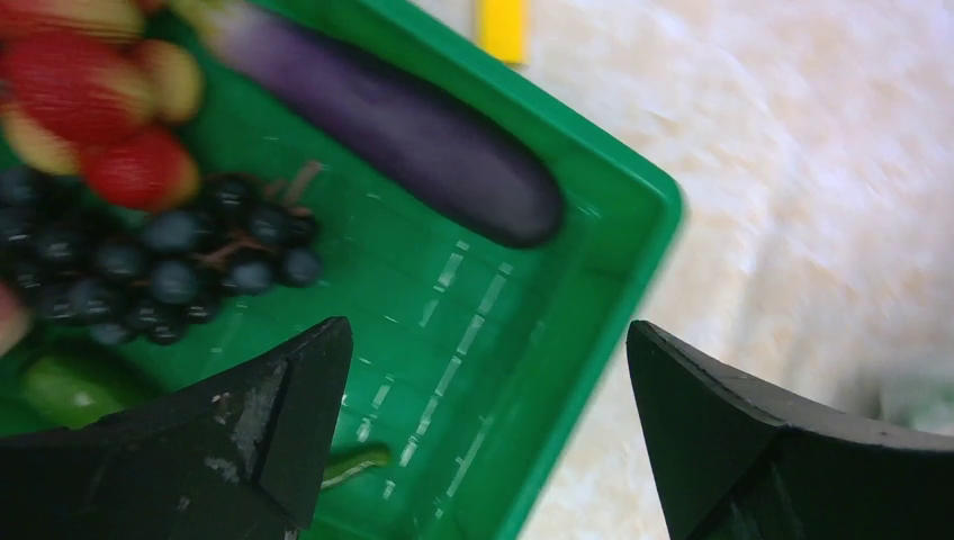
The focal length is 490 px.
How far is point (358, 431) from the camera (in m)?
0.255
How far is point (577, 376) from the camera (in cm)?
22.1
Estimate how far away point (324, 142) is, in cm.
24.2
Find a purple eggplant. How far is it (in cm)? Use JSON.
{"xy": [416, 135], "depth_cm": 21.2}
